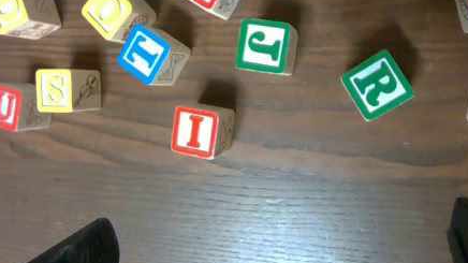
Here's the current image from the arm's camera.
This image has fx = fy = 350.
For a two-finger grasp, how wide is the yellow-topped cube near <68, 88>? Roughly is fine.
I'd estimate 3 cm.

Compute the depth of the yellow-topped cube near <68, 88> in camera coordinates. Roughly is fine.
24 cm, roughly.

